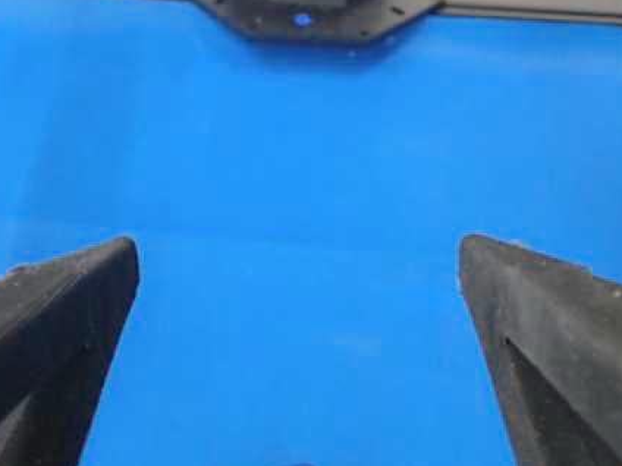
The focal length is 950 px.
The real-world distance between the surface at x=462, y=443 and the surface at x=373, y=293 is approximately 0.099 m.
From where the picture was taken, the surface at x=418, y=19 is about 0.693 m away.
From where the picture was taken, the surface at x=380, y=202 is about 0.572 m away.
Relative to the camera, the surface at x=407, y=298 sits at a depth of 0.524 m.
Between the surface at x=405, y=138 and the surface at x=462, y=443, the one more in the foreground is the surface at x=462, y=443.
